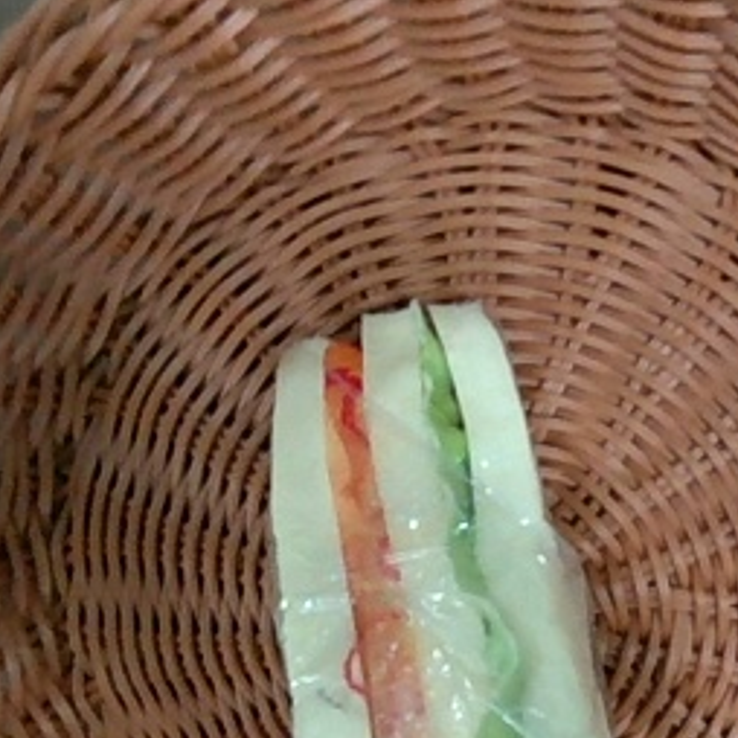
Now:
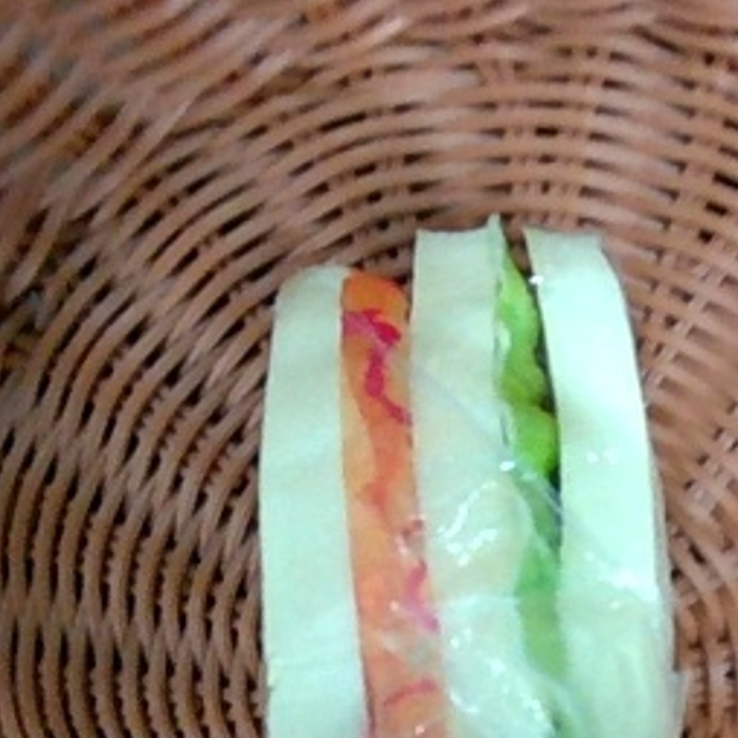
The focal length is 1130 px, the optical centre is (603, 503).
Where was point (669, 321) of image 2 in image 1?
[573, 321]
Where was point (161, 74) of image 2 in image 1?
[179, 184]
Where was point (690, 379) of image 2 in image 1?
[593, 363]
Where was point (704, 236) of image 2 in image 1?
[593, 254]
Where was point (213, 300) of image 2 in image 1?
[235, 345]
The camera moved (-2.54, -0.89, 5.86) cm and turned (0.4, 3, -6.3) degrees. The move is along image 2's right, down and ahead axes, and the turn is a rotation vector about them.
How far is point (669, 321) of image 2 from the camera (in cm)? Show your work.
Same point in image 1: (573, 321)
Lens distortion: small
With the camera's turn undone = (573, 321) rotated by (-0.4, -3, 6.3) degrees = (534, 323)
Shift in x = 534 - 669 = -135 px
Pixels from centre = 534 - 603 = -69 px
Depth = (focal length * move right - pixels from centre * move ahead) / shift = (1130 * (-2.54) - (-69) * 5.86) / (-135) = (-2870.2 - (-404.34)) / (-135) = -2465.86 / (-135) = 18.3 cm
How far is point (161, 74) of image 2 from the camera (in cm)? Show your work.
Same point in image 1: (179, 184)
Lens distortion: small
With the camera's turn undone = (179, 184) rotated by (-0.4, -3, 6.3) degrees = (149, 137)
Shift in y = 137 - 74 = 63 px
Pixels from centre = 137 - 503 = -366 px
Depth = (focal length * move down - pixels from centre * move ahead) / shift = (1130 * (-0.89) - (-366) * 5.86) / 63 = (-1005.7 - (-2144.76)) / 63 = 1139.06 / 63 = 18.1 cm
